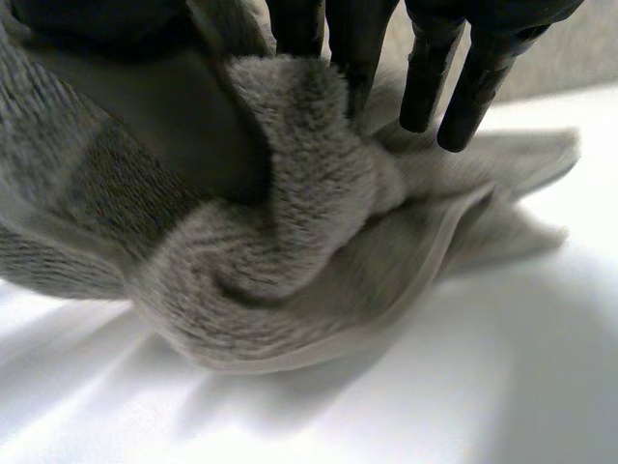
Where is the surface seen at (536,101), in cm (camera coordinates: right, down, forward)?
(34.5, -19.1, 56.3)

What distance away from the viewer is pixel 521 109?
0.556 m

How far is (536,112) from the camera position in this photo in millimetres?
519

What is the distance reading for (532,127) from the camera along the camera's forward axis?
1.496 ft

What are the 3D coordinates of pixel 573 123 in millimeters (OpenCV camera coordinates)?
(295, -116, 415)

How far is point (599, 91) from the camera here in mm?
518

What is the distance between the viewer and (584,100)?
0.504 meters

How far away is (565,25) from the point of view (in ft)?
1.669

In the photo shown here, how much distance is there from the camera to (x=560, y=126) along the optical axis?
1.385 ft

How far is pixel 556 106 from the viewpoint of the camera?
1.685 feet

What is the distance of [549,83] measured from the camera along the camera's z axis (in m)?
0.546
